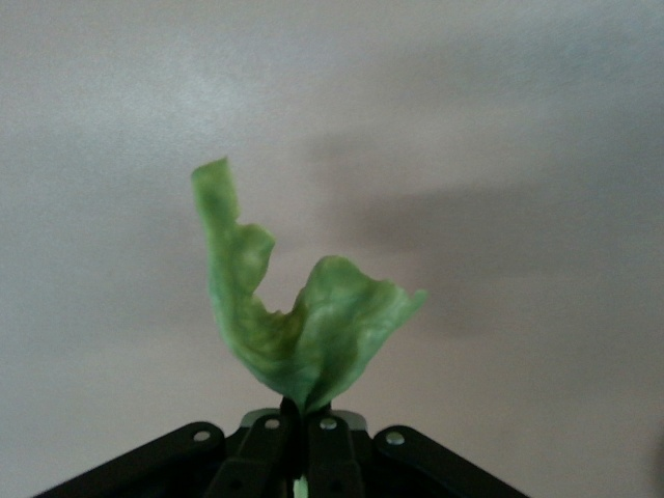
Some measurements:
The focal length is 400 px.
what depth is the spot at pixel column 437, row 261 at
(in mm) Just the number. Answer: 258
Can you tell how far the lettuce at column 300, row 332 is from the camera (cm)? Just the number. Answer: 13.1
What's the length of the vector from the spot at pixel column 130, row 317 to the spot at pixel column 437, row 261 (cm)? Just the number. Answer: 21.8
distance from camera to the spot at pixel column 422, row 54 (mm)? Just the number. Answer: 214
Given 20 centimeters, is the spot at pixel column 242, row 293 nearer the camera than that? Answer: Yes
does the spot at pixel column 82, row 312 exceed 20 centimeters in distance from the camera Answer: Yes
